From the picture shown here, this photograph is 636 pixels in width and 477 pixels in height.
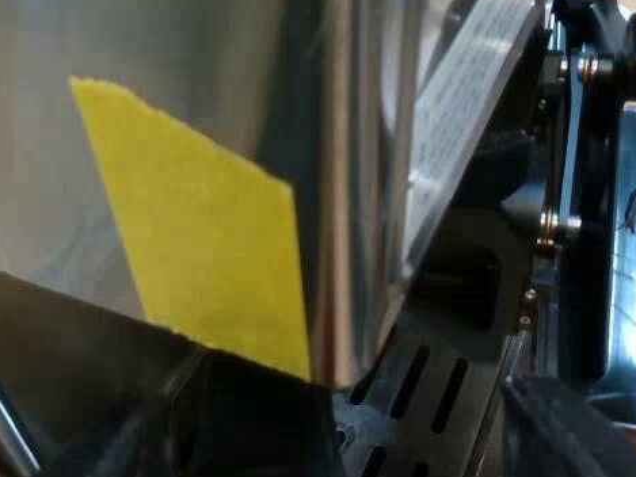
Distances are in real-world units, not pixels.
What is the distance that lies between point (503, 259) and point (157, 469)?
0.270 feet

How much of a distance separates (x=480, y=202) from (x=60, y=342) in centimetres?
13.5

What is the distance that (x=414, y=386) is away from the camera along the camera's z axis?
0.30m

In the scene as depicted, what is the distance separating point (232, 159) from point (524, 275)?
97 millimetres

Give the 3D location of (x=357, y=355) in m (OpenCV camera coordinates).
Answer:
(0.005, 0.014, 0.094)

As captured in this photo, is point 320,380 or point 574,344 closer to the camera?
point 320,380

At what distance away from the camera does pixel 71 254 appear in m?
0.10

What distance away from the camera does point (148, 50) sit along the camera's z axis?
0.08 meters

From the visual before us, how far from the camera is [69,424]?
250 millimetres

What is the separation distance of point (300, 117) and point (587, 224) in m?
0.10

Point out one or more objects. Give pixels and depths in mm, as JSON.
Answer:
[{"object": "shiny steel espresso machine", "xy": [2, 86], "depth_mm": 95}]

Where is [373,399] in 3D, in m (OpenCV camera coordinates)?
(0.020, 0.059, 0.301)

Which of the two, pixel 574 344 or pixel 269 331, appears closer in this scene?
pixel 269 331

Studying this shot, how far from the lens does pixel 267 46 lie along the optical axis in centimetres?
7.5

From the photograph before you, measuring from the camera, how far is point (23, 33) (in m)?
0.09

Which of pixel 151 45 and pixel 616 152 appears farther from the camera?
pixel 616 152

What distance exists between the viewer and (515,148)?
158 millimetres

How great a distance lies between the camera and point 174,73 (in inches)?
3.20
